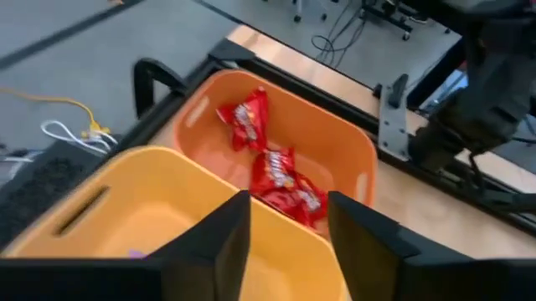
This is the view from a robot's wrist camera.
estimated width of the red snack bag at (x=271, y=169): 4.7 cm
